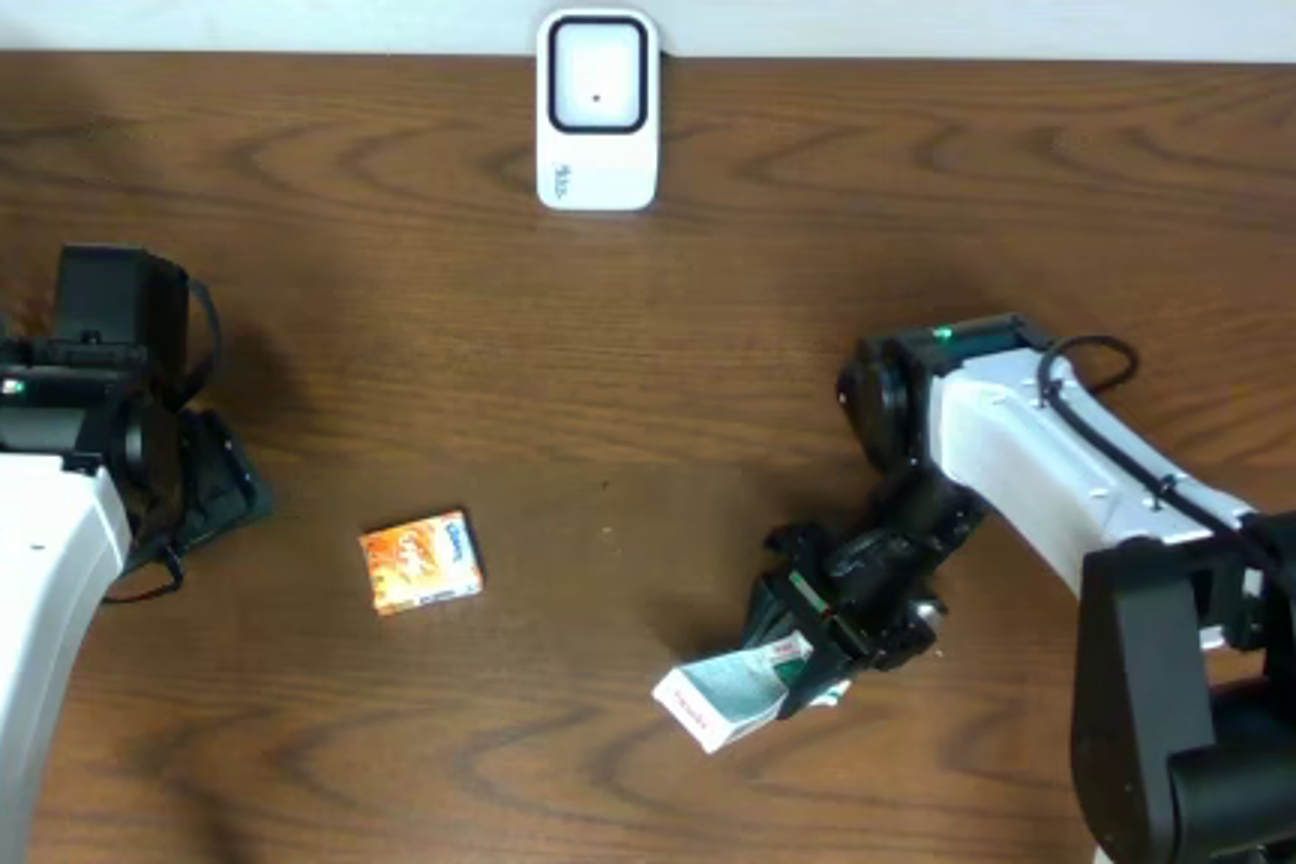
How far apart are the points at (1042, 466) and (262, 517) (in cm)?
40.6
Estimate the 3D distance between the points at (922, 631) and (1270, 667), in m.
0.270
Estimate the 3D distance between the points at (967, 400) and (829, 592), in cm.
17.5
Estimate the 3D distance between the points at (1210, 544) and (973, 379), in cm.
16.2
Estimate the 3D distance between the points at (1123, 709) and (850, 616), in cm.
27.9
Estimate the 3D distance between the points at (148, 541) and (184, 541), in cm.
4.0
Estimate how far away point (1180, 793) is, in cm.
49.6
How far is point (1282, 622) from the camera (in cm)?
52.7
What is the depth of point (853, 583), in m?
0.772
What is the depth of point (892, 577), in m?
0.762
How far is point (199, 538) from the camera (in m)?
0.727
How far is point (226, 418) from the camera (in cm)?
76.4
